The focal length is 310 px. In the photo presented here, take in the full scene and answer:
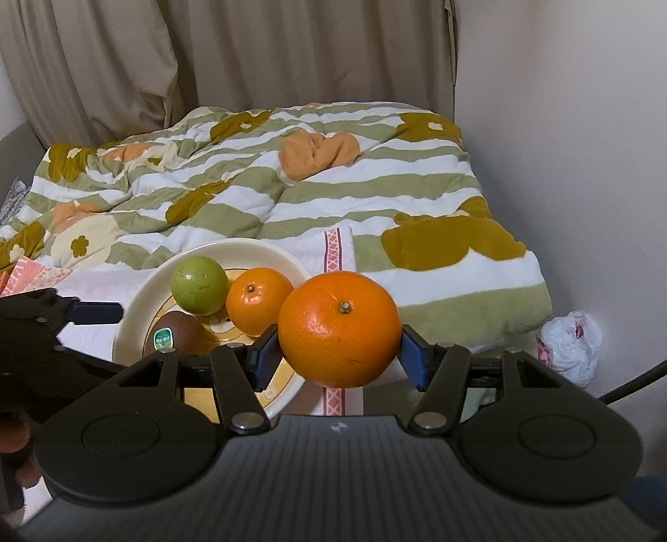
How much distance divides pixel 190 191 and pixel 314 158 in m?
0.34

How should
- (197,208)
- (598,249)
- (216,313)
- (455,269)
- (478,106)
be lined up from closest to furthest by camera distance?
(216,313)
(455,269)
(598,249)
(197,208)
(478,106)

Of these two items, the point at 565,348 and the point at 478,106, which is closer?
the point at 565,348

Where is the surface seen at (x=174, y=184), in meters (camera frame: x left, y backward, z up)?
(0.461, -0.781, 0.204)

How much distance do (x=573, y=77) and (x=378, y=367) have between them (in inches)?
26.09

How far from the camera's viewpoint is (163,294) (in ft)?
0.94

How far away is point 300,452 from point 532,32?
0.83 metres

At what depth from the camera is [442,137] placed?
0.83 meters

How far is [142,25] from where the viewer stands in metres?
0.77

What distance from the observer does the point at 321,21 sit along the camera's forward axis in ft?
3.12

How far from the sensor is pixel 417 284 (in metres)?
0.42

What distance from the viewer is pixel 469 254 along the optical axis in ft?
1.34

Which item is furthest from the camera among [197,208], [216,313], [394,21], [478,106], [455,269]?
[394,21]

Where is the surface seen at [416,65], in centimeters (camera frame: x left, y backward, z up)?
(-33.1, -109.5, 79.6)

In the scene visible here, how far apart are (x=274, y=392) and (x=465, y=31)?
1.15 metres

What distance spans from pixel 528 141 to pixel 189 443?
0.84 meters

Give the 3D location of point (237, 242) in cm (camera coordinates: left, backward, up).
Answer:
(10.0, -30.1, 1.4)

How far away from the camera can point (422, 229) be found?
47.5 cm

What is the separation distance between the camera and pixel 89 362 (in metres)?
0.12

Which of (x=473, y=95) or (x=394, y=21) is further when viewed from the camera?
(x=394, y=21)

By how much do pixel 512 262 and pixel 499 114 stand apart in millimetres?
601

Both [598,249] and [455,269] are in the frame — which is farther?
[598,249]

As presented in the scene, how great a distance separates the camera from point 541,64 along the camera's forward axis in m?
0.48
